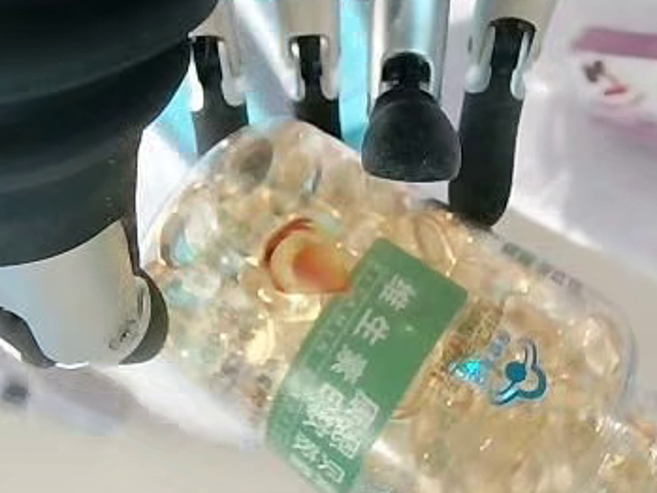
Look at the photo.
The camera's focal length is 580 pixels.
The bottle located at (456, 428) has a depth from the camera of 91 mm.
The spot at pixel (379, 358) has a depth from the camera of 93 mm.
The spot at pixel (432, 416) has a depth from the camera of 91 mm.
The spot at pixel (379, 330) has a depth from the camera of 93 mm.
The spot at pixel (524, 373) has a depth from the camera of 91 mm.
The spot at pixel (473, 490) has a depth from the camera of 89 mm.
